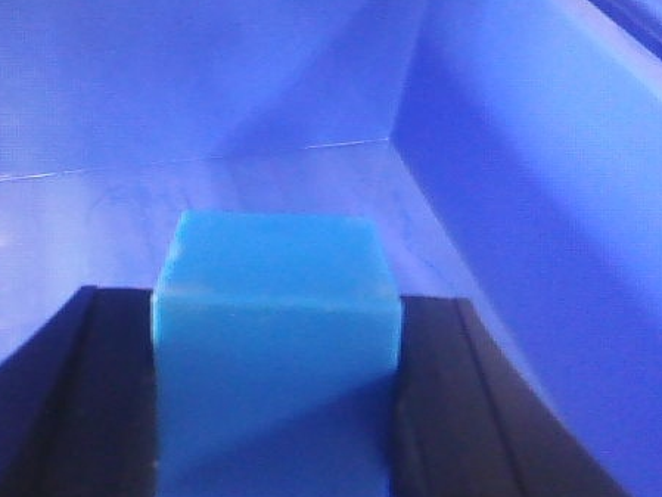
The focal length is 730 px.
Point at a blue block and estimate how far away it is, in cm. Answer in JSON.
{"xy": [277, 307], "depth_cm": 9.5}
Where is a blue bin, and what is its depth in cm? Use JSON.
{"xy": [28, 86], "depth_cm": 42.1}
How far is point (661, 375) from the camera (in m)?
0.292
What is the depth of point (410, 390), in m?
0.087
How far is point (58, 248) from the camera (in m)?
0.415
